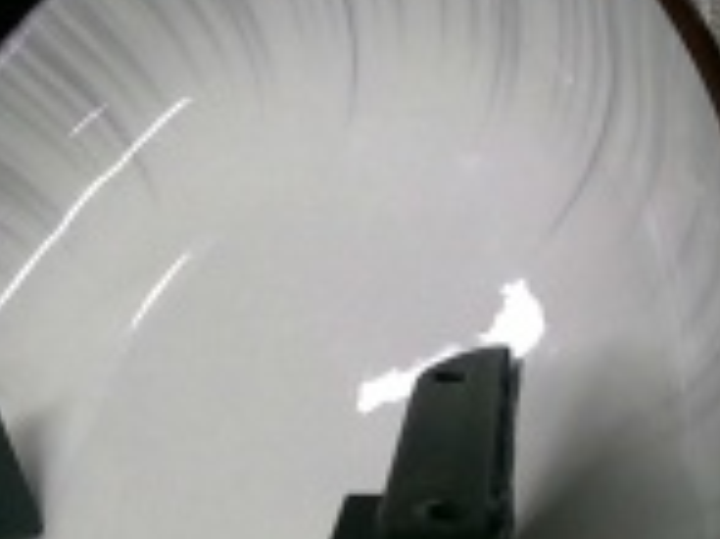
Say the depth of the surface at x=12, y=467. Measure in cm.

Around 18.9cm

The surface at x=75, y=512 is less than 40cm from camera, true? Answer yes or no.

Yes

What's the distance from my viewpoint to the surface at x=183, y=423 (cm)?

Around 18.1cm

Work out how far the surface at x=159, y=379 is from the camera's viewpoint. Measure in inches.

Around 7.3in

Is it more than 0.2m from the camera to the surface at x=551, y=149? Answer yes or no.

No

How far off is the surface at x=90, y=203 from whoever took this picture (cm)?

Around 20.9cm

